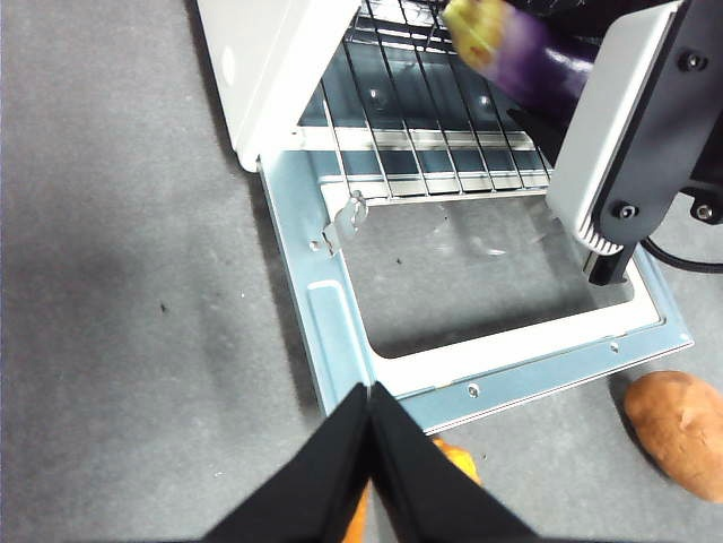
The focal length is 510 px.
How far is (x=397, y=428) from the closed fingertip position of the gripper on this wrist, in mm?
29

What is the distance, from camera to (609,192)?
0.18 metres

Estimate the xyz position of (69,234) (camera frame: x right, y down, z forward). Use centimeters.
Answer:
(-15.0, -1.9, 25.7)

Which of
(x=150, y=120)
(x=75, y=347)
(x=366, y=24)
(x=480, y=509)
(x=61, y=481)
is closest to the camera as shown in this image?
(x=480, y=509)

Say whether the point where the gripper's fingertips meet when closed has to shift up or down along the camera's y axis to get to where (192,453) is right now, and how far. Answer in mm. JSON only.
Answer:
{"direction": "down", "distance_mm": 56}

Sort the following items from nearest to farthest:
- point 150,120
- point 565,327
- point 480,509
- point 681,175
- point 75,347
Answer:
point 480,509, point 681,175, point 75,347, point 150,120, point 565,327

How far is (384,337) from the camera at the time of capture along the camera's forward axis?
0.31m

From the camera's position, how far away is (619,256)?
218 mm

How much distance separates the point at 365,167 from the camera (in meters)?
0.31

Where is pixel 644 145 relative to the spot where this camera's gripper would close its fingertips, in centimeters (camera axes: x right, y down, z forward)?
(9.1, -7.2, 4.9)

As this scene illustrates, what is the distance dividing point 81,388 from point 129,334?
0.03 meters

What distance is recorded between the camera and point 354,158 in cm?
30.5

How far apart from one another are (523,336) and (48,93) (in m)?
0.30

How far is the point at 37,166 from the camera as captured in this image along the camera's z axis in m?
0.26

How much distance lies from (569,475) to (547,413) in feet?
0.13

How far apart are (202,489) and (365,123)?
0.22 metres

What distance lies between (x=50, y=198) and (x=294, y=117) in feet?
0.42

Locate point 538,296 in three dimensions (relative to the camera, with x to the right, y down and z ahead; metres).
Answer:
(0.126, 0.019, 0.386)

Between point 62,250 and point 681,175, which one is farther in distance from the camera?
point 62,250

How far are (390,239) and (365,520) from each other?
17.1cm

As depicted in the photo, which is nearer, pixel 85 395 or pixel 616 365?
pixel 85 395

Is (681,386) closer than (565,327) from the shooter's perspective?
No

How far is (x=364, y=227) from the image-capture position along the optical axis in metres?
0.34

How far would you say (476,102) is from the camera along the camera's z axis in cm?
37.8

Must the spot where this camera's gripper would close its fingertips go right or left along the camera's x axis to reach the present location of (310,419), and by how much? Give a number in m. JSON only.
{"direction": "left", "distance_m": 0.033}

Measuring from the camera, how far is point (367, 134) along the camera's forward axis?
0.32 m

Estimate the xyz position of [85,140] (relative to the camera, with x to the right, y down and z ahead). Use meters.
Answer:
(-0.153, -0.071, 0.278)
